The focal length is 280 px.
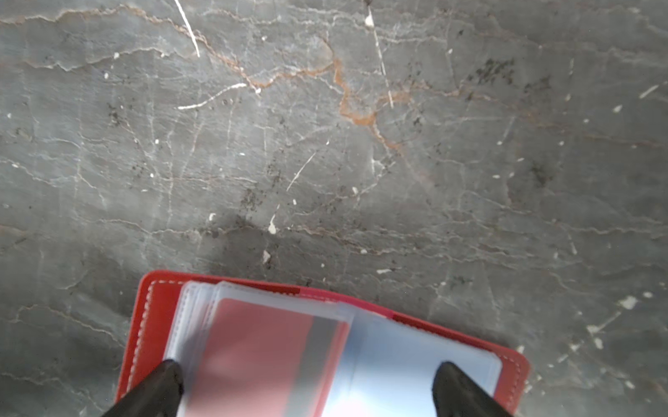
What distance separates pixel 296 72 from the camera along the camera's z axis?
0.124 metres

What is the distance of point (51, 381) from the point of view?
0.411 ft

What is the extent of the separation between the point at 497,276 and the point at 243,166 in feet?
0.395

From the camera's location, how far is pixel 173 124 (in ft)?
0.405

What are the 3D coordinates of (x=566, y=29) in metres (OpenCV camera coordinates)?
(0.095, -0.069, 0.126)

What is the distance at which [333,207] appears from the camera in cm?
12.6

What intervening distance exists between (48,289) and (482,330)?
0.203m

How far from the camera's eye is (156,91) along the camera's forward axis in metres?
0.123

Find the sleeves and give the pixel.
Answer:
(403, 353)

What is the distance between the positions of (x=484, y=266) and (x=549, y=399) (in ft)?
0.201

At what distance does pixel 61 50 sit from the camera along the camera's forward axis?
4.78 inches

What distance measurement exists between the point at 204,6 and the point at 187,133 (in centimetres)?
5.4

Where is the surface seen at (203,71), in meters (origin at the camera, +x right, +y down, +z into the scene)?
(-0.059, -0.058, 0.123)

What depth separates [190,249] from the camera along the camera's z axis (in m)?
0.125

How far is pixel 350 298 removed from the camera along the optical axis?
0.127 meters
